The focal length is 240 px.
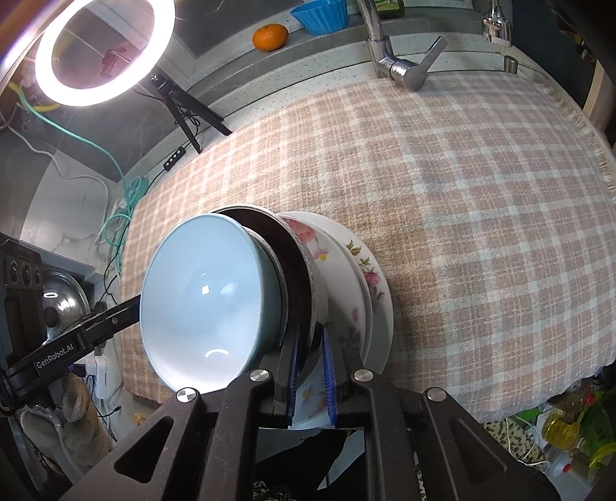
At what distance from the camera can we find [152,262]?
14.3 cm

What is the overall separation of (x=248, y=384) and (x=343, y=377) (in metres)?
0.03

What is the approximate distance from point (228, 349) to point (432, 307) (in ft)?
0.53

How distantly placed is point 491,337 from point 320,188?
0.746 feet

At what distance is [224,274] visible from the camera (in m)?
0.13

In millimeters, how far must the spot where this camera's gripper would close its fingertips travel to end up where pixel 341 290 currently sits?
43

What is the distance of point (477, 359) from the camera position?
0.16 m

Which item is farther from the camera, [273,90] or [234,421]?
[273,90]

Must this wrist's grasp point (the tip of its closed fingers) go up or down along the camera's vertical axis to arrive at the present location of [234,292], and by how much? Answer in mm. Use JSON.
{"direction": "up", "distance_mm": 23}

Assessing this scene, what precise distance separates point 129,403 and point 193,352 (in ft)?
1.46

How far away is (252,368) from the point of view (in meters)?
0.10

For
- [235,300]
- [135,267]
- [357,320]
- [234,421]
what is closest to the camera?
[234,421]

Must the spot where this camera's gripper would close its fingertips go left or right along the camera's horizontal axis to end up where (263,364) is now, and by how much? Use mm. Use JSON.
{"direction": "left", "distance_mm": 20}

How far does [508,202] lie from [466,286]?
0.10 metres

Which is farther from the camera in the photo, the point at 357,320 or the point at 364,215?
the point at 364,215

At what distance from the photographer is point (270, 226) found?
14.1 centimetres

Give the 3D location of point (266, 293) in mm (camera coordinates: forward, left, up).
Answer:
(107, 20, -12)

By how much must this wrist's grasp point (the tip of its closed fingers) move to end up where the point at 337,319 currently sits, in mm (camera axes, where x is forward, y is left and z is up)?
(28, -17, 2)

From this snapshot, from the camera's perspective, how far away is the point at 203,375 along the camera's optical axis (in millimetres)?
116

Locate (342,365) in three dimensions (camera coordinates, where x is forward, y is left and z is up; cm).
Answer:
(8.5, -1.3, -3.8)

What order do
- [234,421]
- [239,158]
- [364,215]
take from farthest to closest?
[239,158] → [364,215] → [234,421]

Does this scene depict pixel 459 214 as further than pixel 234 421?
Yes

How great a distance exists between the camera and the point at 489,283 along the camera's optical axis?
6.55 inches

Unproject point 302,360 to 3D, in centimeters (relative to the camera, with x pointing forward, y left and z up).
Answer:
(11.5, 0.4, -4.7)

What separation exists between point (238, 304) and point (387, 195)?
0.18m

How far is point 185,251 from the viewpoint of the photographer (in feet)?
0.46

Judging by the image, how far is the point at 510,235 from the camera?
164 mm
